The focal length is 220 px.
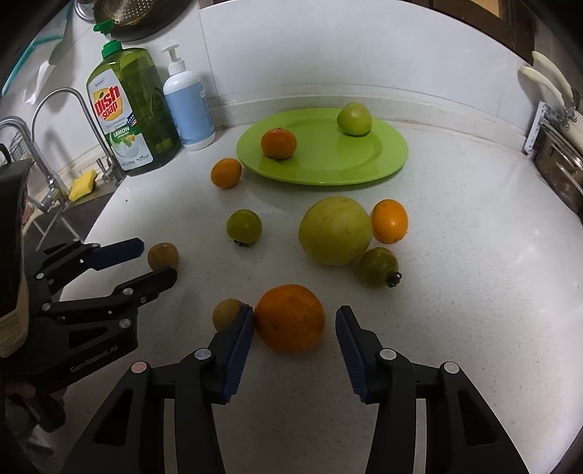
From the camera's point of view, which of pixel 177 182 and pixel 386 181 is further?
pixel 177 182

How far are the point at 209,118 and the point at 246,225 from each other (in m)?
0.243

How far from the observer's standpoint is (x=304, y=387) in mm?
120

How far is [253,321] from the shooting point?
0.376 feet

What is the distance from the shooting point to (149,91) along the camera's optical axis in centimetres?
21.4

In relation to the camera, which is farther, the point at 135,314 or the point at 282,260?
the point at 282,260

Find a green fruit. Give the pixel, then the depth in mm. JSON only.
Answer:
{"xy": [354, 119], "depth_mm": 254}

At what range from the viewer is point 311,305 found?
111 mm

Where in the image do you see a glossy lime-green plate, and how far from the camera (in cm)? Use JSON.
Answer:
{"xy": [386, 160], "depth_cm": 22.4}

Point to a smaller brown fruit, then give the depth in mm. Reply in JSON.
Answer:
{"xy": [226, 313], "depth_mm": 130}

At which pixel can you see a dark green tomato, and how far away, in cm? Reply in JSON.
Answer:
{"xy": [377, 265], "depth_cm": 14.1}

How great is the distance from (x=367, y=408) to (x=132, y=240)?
222 mm

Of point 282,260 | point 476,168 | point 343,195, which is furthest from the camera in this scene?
point 476,168

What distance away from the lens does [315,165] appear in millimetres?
242

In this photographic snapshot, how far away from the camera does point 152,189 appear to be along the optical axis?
0.267 meters

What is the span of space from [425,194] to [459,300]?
0.125 metres

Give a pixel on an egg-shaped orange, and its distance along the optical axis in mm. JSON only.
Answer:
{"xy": [389, 221], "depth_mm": 160}

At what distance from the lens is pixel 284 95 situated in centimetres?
32.1

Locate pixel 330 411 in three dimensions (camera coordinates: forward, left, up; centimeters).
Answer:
(10.9, -2.2, -9.7)

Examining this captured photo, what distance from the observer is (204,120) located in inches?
11.16

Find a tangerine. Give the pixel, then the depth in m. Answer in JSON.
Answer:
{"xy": [278, 143], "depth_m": 0.231}

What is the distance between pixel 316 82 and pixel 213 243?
12.47 inches

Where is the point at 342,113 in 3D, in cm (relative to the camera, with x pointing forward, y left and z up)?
(26.0, -6.5, 18.5)
